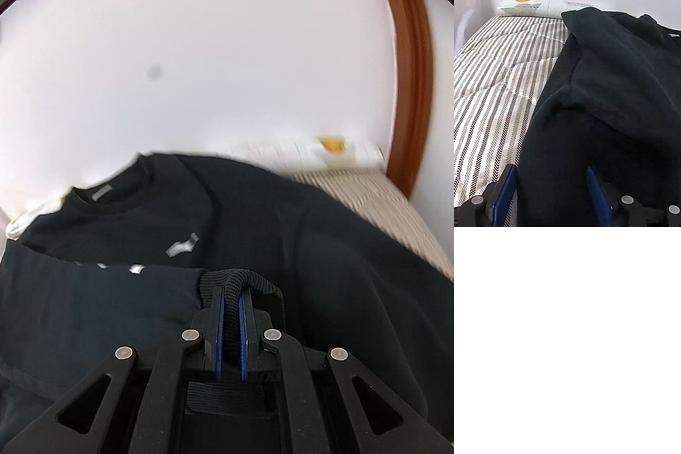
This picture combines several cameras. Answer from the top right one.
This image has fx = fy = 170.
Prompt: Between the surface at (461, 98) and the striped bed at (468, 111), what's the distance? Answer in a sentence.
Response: It's about 2.3 cm.

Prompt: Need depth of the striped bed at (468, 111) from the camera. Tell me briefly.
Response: Approximately 13.6 cm.

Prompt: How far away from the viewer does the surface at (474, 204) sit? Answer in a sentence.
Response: The camera is 6.3 cm from the surface at (474, 204).

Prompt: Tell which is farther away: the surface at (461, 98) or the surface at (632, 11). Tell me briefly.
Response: Looks like the surface at (632, 11).

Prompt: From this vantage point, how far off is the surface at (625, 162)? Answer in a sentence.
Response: That's 12.2 cm.

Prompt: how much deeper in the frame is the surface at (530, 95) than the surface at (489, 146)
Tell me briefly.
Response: Just about 4.2 cm.

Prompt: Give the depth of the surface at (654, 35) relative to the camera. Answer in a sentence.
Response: The camera is 25.9 cm from the surface at (654, 35).

